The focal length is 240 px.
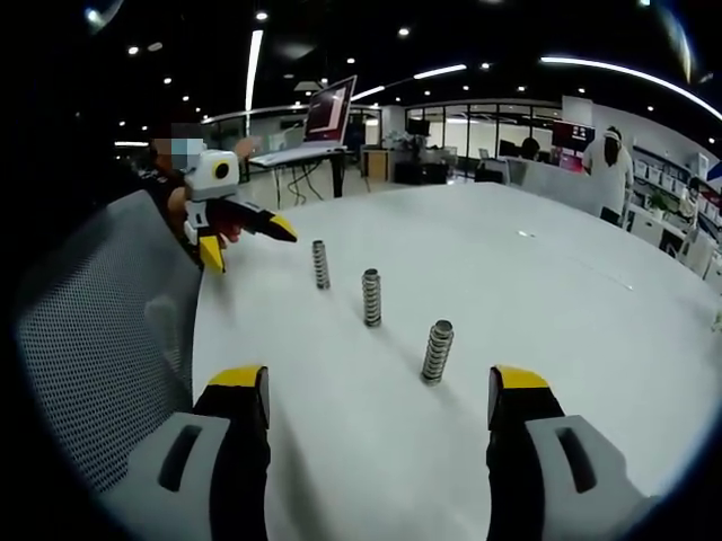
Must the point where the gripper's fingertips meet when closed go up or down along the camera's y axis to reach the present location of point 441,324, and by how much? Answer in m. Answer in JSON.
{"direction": "up", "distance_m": 0.027}

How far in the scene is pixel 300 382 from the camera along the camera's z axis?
6.67 inches

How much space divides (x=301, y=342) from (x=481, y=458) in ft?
0.588

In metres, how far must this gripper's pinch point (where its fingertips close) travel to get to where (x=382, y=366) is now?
0.061

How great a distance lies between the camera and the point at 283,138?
4.875m

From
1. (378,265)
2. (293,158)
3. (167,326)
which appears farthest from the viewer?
(293,158)

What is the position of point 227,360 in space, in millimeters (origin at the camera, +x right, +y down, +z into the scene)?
(-134, 87, 185)

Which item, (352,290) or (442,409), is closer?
(442,409)

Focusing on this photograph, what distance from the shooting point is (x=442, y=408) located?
0.471 feet

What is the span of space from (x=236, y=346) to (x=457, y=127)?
6228 millimetres

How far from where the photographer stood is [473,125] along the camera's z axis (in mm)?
4528

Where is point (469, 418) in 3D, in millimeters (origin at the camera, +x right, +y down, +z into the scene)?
(70, 106, 132)

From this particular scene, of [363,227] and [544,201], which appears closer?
[363,227]

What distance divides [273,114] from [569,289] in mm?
6580

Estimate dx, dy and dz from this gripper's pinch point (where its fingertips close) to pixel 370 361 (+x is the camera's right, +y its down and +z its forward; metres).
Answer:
(-0.003, 0.016, 0.064)

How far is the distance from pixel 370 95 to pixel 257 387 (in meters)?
6.824

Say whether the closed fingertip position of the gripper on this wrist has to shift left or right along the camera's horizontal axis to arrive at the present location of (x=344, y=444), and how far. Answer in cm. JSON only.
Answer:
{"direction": "left", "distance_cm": 2.0}

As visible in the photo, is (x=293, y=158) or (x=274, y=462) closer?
(x=274, y=462)

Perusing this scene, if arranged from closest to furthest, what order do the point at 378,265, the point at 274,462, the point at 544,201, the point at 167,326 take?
1. the point at 274,462
2. the point at 167,326
3. the point at 378,265
4. the point at 544,201

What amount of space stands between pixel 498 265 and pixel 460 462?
289 mm

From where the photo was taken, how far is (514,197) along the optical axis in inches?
30.35

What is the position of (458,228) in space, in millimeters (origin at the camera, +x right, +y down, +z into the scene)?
(185, -82, 467)

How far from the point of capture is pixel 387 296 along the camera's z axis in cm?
27.0

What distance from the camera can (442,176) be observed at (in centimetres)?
460.6

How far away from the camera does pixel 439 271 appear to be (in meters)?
0.316

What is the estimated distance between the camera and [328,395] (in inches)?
6.28

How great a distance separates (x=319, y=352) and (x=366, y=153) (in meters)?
5.379
